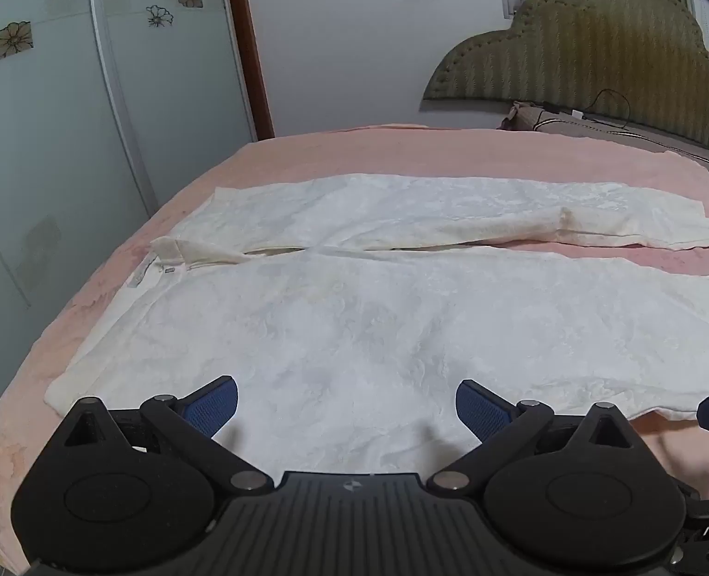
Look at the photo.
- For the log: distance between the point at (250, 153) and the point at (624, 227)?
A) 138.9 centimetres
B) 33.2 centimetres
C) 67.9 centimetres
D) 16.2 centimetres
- C) 67.9 centimetres
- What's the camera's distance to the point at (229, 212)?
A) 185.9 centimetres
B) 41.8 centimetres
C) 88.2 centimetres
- B) 41.8 centimetres
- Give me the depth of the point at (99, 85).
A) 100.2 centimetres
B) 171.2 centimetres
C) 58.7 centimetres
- C) 58.7 centimetres
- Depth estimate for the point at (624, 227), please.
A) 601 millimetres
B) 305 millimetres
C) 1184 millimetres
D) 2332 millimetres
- B) 305 millimetres
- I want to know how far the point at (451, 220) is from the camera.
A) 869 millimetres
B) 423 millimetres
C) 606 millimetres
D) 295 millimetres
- D) 295 millimetres
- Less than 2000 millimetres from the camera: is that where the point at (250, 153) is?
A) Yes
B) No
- A) Yes
